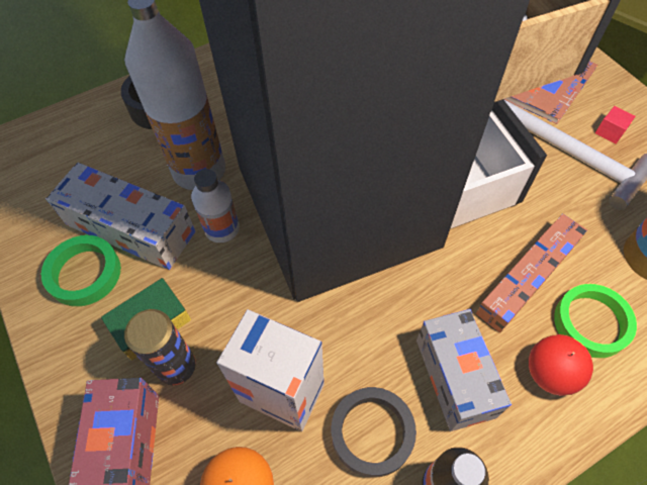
Prompt: What is the distance between the camera and the box located at (462, 370) in inches? Reply in plain English.
Response: The box located at (462, 370) appears at a camera distance of 25.7 in.

Prompt: distance from the spot at pixel (300, 170) to the spot at pixel (183, 40) in inches? Reply in plain English.
Response: The straight-line distance between the spot at pixel (300, 170) and the spot at pixel (183, 40) is 11.2 in.

Prompt: Estimate depth: the hammer located at (590, 158). (Unit: inches) Reply in plain English.
Response: From the viewpoint of this photo, the hammer located at (590, 158) is 34.4 in away.

Prompt: When you look at this picture and think about how far things are from the camera, which would you say is nearer, the spot at pixel (300, 170) or the spot at pixel (305, 293)? Reply in plain English.
Response: Between the spot at pixel (305, 293) and the spot at pixel (300, 170), the nearer to the camera turns out to be the spot at pixel (300, 170).

Prompt: What distance is the spot at pixel (94, 287) from the camera at in inches? Reply in plain English.
Response: The distance from the camera to the spot at pixel (94, 287) is 30.3 in.

Prompt: nearer the camera? the spot at pixel (559, 438) or the spot at pixel (184, 28)
Reply in plain English.
Response: Between the spot at pixel (559, 438) and the spot at pixel (184, 28), the lens is nearest to the spot at pixel (559, 438).

